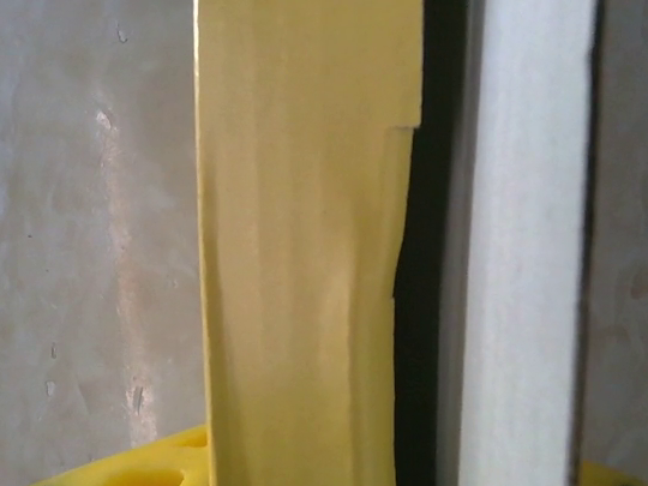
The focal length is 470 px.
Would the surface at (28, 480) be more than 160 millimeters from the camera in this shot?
yep
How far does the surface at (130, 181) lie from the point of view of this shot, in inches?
7.9
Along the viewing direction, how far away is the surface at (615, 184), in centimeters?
18.8
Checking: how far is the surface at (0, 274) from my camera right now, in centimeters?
20.5
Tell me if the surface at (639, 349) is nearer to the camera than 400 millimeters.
yep
